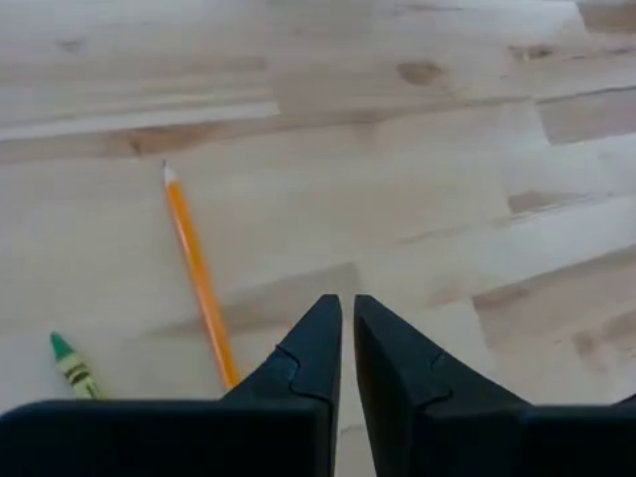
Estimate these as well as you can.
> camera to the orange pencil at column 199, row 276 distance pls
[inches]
Somewhere near 8.3 in.
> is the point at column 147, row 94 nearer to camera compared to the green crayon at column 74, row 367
No.
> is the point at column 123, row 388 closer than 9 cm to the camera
No.
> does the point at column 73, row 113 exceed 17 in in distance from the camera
No.
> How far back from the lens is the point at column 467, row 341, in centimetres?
The camera is 25.8 cm from the point at column 467, row 341.
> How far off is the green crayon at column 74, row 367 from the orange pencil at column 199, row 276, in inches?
It's about 2.6 in.
